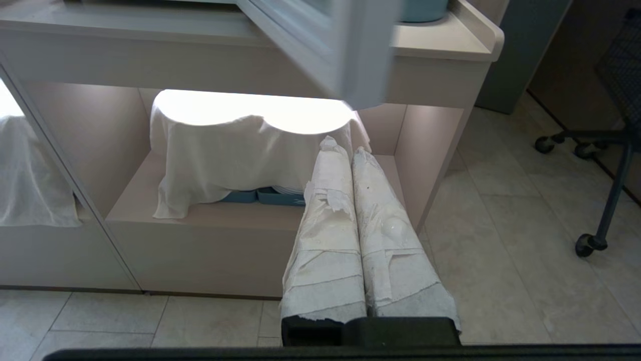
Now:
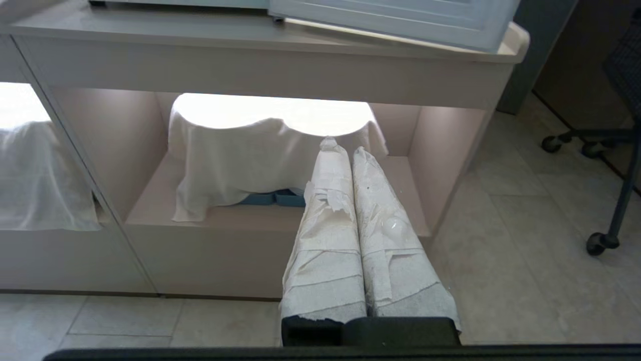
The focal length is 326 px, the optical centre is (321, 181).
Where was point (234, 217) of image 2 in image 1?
[216, 214]
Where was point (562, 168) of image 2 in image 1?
[554, 168]
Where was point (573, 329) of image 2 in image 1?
[559, 330]
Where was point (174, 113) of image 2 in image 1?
[155, 109]
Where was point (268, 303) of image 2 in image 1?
[253, 301]
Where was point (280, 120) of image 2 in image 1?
[261, 117]
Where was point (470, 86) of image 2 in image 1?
[447, 85]
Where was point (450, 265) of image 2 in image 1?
[438, 265]
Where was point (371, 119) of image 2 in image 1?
[354, 117]
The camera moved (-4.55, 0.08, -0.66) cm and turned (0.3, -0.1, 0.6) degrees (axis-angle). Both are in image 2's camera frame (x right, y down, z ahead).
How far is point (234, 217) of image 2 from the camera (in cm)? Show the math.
Match in image 1: (216, 214)
Lens distortion: small
Corrected for the turn = (216, 214) rotated by (-0.3, 0.1, -0.6) degrees = (217, 217)
Disparity in x = 217 − 234 = -17 px
Pixels from centre = 217 − 321 = -104 px
Depth = (focal length × move right − pixels from centre × move ahead) / disparity = (326 × (-4.55) − (-104) × (-0.66)) / (-17) = (-1483.3 − 68.64) / (-17) = -1551.94 / (-17) = 91.3 cm
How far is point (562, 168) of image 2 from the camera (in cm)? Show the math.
Match in image 1: (554, 168)
Lens distortion: small
Corrected for the turn = (554, 168) rotated by (-0.3, 0.1, -0.6) degrees = (555, 167)
Disparity in x = 555 − 562 = -7 px, too small to triangulate
Depth ≈ 176.5 cm
